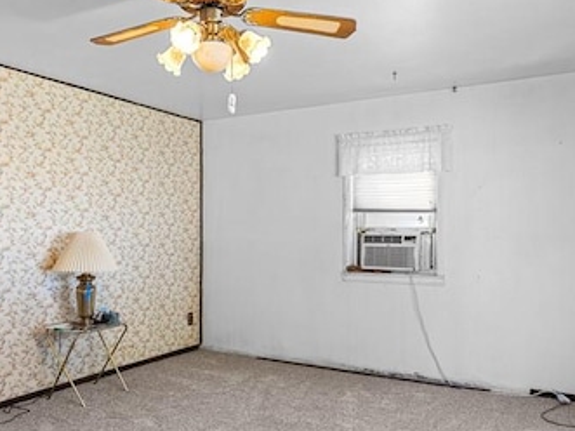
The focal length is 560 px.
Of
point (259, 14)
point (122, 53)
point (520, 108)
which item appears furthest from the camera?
point (520, 108)

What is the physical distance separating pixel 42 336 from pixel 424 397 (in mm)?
2771

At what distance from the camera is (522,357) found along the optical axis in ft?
13.3

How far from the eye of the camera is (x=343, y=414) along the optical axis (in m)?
3.49

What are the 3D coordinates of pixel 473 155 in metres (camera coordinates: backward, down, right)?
(-4.30, -0.44, 1.39)

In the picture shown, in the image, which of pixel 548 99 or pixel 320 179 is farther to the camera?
pixel 320 179

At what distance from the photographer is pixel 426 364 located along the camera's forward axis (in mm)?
4361

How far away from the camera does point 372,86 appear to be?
4.32 meters

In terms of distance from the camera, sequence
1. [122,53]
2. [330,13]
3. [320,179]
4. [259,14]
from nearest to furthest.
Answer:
[259,14]
[330,13]
[122,53]
[320,179]

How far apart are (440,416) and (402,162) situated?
2.00 meters

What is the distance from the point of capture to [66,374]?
13.1 ft

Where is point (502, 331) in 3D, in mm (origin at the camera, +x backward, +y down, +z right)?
(-4116, 861, 1583)

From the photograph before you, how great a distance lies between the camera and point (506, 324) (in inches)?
162

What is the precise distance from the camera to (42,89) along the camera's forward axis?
3931 millimetres

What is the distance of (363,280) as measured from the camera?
467 cm

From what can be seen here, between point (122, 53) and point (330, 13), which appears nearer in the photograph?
point (330, 13)

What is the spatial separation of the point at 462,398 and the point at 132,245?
9.40ft

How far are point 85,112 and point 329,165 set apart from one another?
2.03 m

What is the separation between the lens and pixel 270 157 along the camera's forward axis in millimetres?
5176

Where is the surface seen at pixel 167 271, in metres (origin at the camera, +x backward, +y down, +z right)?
(-5.03, 0.53, -1.11)

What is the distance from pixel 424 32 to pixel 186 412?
2.69m

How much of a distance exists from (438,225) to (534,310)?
919 mm
